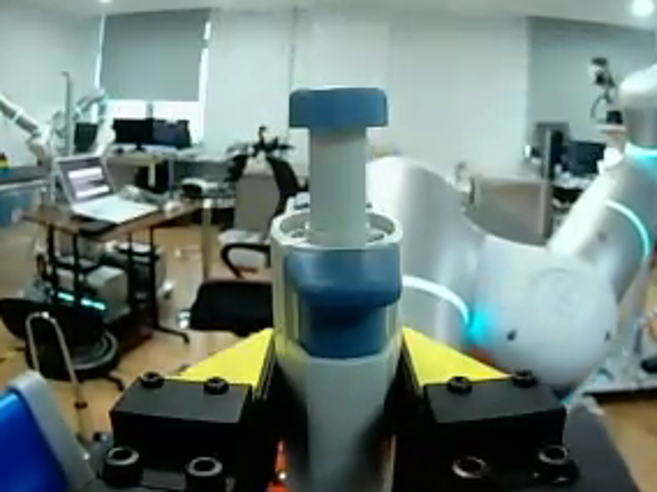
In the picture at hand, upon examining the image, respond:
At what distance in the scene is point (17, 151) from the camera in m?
4.36

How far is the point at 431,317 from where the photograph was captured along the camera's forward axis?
281 mm

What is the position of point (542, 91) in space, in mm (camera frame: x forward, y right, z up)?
(4879, 2387, 1638)

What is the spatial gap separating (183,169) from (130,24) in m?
2.06

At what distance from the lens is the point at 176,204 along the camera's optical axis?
2.37 meters

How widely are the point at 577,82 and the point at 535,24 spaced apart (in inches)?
32.01

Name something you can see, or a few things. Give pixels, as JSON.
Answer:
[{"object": "pipette", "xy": [336, 246]}]

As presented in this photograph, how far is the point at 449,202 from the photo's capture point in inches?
13.55

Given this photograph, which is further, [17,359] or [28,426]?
[17,359]

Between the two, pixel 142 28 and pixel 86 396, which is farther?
pixel 142 28

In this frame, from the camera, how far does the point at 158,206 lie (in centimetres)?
224.9

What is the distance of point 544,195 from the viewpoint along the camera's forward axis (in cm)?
476.1

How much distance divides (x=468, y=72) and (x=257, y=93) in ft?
7.78

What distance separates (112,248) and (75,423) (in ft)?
5.14

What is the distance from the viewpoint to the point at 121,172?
5.26 m

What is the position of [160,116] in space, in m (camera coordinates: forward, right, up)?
(5.585, -2.053, 1.518)

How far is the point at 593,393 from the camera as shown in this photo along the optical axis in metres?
1.93

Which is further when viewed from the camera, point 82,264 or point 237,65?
point 237,65
